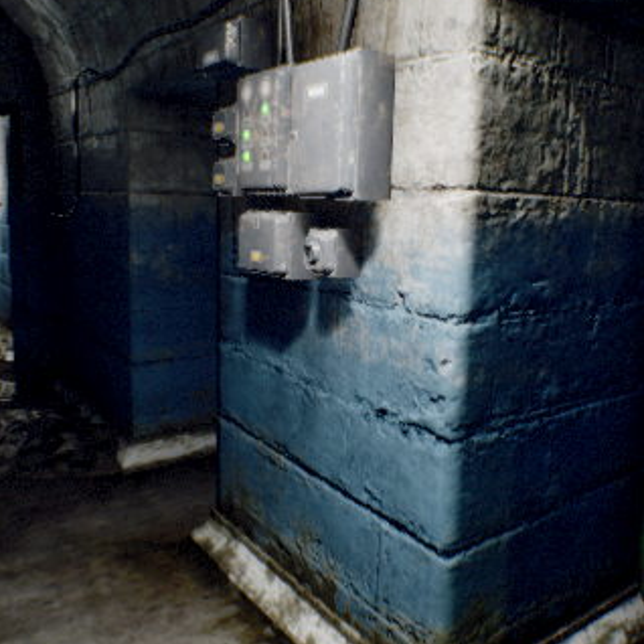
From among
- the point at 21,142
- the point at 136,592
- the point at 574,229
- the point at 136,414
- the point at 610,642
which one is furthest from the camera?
the point at 21,142

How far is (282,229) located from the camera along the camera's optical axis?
206 cm

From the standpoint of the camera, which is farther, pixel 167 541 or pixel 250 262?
pixel 167 541

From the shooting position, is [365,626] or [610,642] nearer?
[365,626]

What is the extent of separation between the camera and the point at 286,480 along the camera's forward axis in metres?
2.47

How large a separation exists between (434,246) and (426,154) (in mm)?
246

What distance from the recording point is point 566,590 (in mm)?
2181

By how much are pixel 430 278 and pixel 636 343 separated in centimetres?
95

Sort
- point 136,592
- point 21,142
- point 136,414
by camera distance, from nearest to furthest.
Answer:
point 136,592 < point 136,414 < point 21,142

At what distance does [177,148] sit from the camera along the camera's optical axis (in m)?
3.74

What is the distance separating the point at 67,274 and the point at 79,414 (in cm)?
104

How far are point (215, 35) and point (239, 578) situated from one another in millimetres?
2088

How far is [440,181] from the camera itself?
1.68m

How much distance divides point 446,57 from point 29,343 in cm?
431

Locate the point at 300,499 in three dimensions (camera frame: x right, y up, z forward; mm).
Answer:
(-70, -638, 2396)

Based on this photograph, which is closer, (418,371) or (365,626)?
(418,371)

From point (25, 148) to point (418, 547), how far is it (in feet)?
14.0

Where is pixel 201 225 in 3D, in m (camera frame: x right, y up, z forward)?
(-0.71, 0.59, 3.90)

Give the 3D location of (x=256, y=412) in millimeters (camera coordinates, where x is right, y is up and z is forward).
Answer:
(-255, -353, 2624)

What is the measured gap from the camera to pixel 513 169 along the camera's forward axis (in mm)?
1705

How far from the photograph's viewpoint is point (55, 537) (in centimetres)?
310

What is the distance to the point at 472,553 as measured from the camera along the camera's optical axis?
186cm

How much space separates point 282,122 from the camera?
6.59 ft
